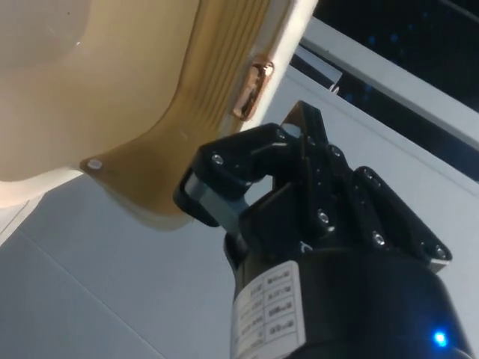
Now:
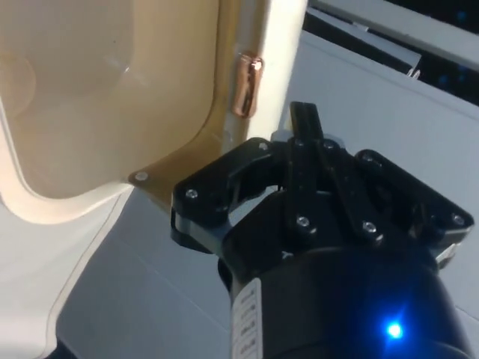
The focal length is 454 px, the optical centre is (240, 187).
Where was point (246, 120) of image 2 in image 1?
[241, 123]
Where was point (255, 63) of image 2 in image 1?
[266, 68]
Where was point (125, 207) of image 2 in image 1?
hidden
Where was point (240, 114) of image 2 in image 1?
[239, 115]
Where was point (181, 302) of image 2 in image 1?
[81, 296]
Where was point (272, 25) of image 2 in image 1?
[288, 32]
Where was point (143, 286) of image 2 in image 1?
[38, 276]
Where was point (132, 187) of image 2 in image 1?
[80, 176]
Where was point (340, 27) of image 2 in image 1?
hidden
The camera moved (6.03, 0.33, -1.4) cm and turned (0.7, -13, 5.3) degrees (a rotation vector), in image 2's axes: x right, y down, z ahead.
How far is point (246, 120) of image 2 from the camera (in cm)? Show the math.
Match in image 1: (241, 123)
Lens distortion: small
With the camera's turn undone = (241, 123) rotated by (-0.7, 13, -5.3) degrees = (340, 122)
Parallax in x = 340 - 246 = 94 px
Pixels from centre = 340 - 240 = 100 px
Depth = (focal length · move right - pixels from centre · move ahead) / parallax = (454 · 6.03 - 100 · (-1.4)) / 94 = (2737.62 - (-140)) / 94 = 2877.62 / 94 = 30.6 cm
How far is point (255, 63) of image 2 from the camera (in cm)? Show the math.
Match in image 1: (266, 68)
Lens distortion: small
With the camera's turn undone = (266, 68) rotated by (-0.7, 13, -5.3) degrees = (361, 63)
Parallax in x = 361 - 255 = 106 px
Pixels from centre = 361 - 240 = 121 px
Depth = (focal length · move right - pixels from centre · move ahead) / parallax = (454 · 6.03 - 121 · (-1.4)) / 106 = (2737.62 - (-169.4)) / 106 = 2907.02 / 106 = 27.4 cm
